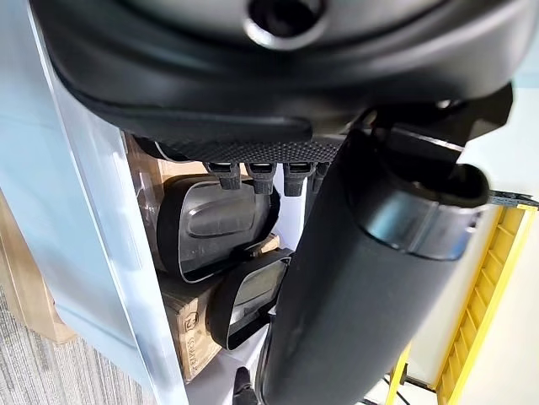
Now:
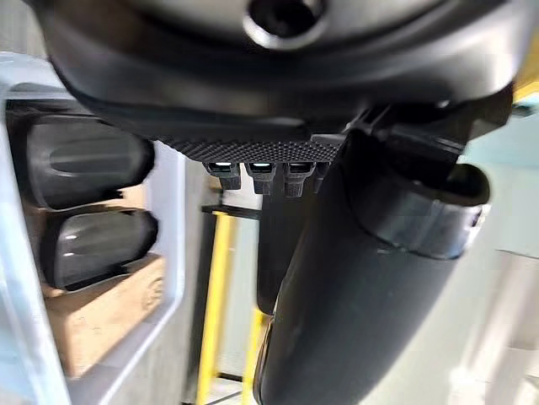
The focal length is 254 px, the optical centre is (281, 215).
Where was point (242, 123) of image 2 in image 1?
on the gripper
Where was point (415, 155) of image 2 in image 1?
on the gripper
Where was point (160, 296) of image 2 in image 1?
hidden
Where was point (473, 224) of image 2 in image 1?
on the gripper
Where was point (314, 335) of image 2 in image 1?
on the gripper
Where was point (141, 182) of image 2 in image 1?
hidden
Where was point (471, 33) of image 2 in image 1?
on the gripper
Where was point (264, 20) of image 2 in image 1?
on the gripper
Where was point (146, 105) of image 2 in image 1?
on the gripper
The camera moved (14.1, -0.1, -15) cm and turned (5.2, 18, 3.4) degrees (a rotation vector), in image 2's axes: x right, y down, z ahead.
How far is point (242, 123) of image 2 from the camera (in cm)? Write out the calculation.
Same point in image 1: it moves with the camera, so can't triangulate
Depth ≈ 5.3 cm
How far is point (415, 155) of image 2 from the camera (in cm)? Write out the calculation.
Same point in image 1: it moves with the camera, so can't triangulate
Depth ≈ 5.2 cm
